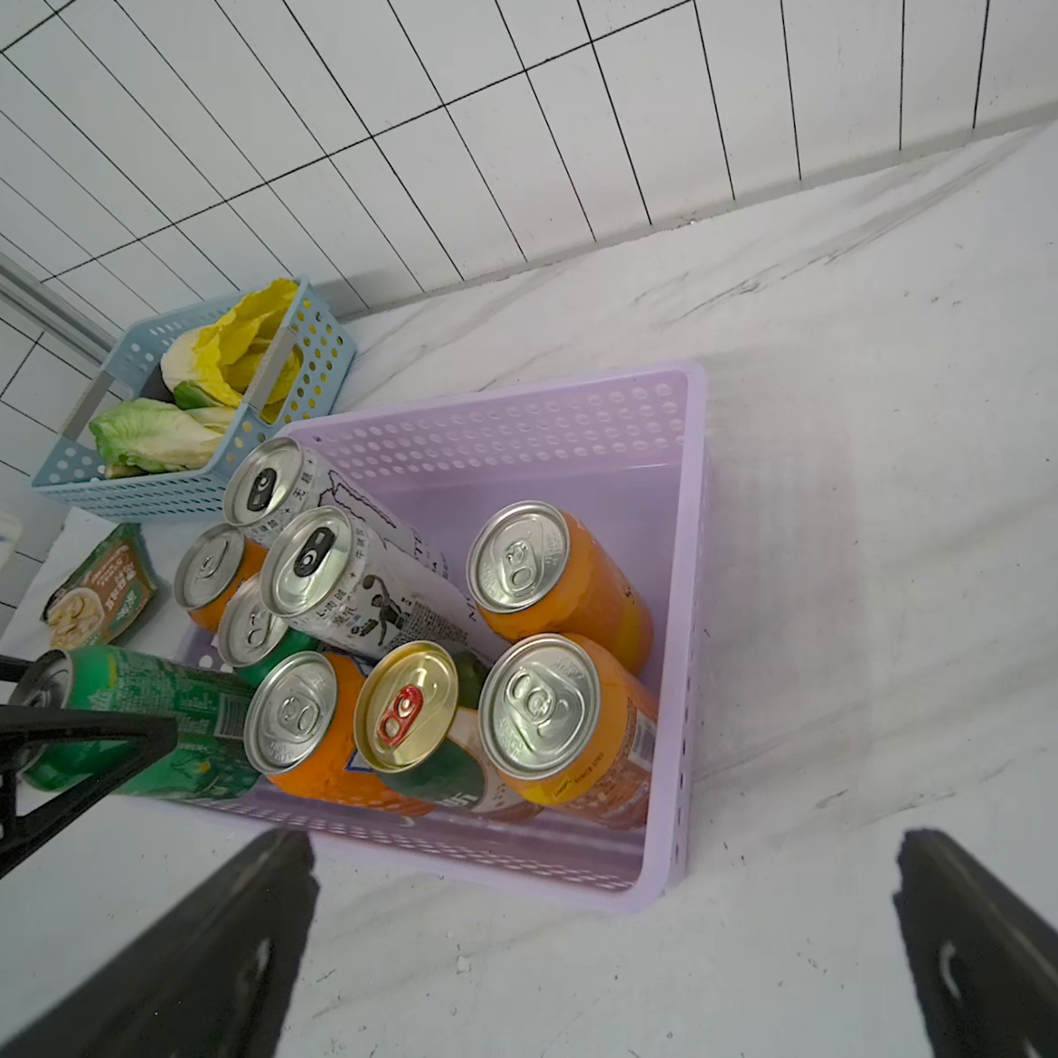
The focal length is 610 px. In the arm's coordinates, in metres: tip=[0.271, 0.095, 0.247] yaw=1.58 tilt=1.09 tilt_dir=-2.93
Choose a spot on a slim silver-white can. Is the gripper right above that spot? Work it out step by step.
Slim silver-white can: at (353, 592)
Where the gripper would land: (791, 922)
Error right in the picture: about -0.162 m
Error up in the picture: about 0.117 m
Picture right, in the arm's axes = (cos(yaw), sin(yaw)) = (cos(1.58), sin(1.58)) = (-0.009, 1.000)
Picture up, in the arm's axes = (-sin(yaw), cos(yaw)) = (-1.000, -0.009)
Move = error right * picture right + error up * picture up = -0.162 * (-0.009, 1.000) + 0.117 * (-1.000, -0.009) = (-0.116, -0.163) m
Target = tip + move = (0.271, 0.095) + (-0.116, -0.163) = (0.155, -0.068) m
Distance to move = sqrt((-0.116)^2 + (-0.163)^2) = 0.200 m
Lined up (within 0.02 m)? 0.200 >= 0.02, so no
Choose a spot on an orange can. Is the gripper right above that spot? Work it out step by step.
Orange can: at (570, 713)
Where the gripper would land: (791, 922)
Error right in the picture: about -0.060 m
Error up in the picture: about 0.063 m
Picture right, in the arm's axes = (cos(yaw), sin(yaw)) = (cos(1.58), sin(1.58)) = (-0.009, 1.000)
Picture up, in the arm's axes = (-sin(yaw), cos(yaw)) = (-1.000, -0.009)
Move = error right * picture right + error up * picture up = -0.060 * (-0.009, 1.000) + 0.063 * (-1.000, -0.009) = (-0.062, -0.061) m
Target = tip + move = (0.271, 0.095) + (-0.062, -0.061) = (0.209, 0.034) m
Distance to move = sqrt((-0.062)^2 + (-0.061)^2) = 0.087 m
Lined up (within 0.02 m)? 0.087 >= 0.02, so no
